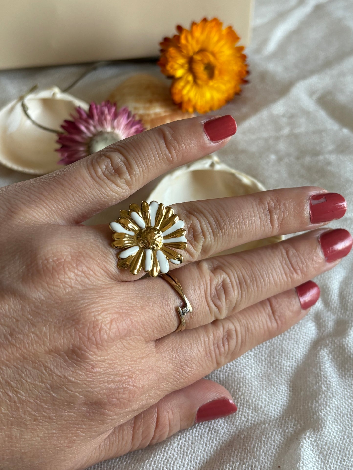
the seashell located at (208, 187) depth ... 27.0 cm
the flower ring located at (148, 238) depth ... 20.7 cm
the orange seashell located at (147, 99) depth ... 29.4 cm
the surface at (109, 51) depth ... 33.1 cm
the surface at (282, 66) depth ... 33.9 cm
